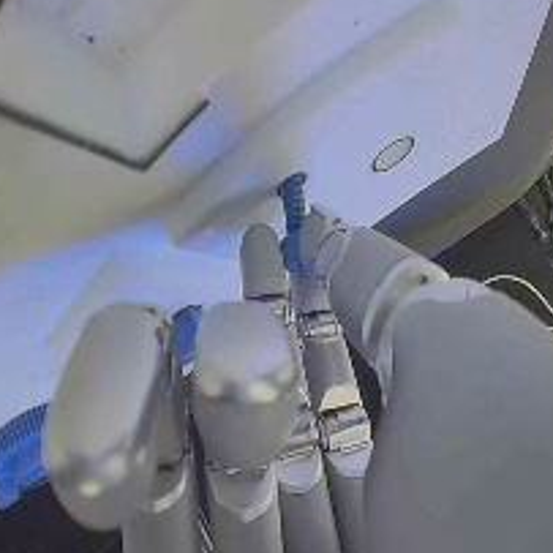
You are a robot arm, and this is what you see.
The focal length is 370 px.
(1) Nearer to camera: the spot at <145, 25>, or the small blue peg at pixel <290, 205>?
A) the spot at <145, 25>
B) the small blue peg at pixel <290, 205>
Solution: A
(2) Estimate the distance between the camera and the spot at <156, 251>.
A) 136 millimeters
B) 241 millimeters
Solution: A
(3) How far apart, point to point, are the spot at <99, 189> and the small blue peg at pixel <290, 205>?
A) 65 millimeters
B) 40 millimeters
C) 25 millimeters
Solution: A
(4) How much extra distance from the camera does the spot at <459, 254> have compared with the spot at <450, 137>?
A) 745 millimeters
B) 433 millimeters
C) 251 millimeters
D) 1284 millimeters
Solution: B
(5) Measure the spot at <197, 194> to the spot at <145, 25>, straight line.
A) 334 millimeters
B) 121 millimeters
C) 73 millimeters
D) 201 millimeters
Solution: C
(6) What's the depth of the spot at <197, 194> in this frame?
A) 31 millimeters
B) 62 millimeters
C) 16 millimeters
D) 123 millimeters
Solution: D
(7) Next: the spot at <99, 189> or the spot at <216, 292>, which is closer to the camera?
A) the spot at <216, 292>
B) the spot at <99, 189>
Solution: B
